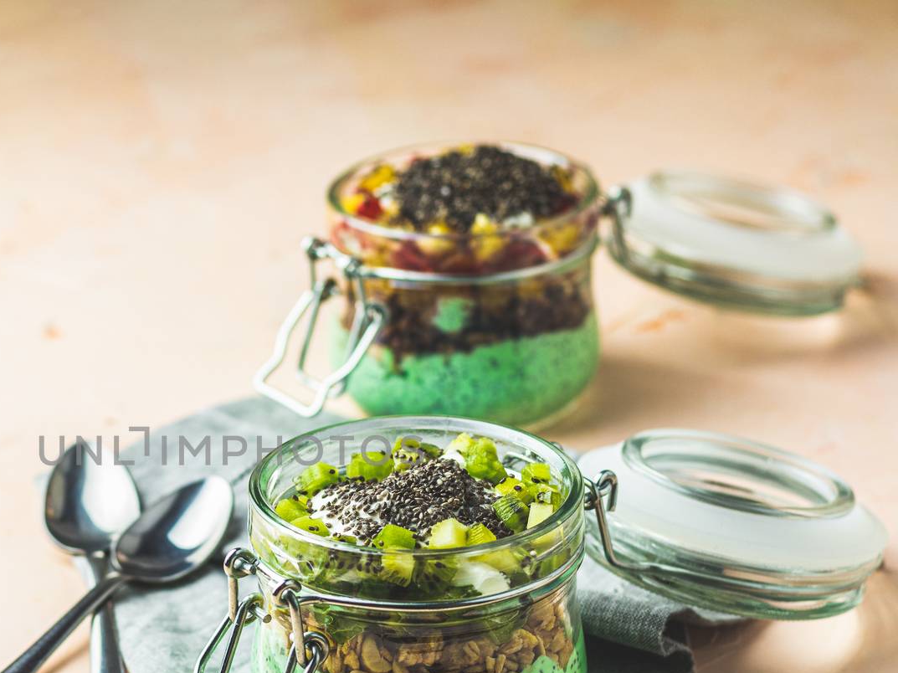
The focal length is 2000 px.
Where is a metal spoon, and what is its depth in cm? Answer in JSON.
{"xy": [132, 560], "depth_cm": 63.2}
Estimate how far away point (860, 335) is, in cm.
80.5
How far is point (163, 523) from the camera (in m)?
0.644
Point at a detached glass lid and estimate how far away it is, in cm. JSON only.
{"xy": [731, 525], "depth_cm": 57.3}
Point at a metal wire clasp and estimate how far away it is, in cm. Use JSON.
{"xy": [234, 627], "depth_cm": 53.4}
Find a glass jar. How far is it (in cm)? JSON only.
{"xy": [509, 598], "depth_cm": 51.1}
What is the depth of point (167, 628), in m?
0.610
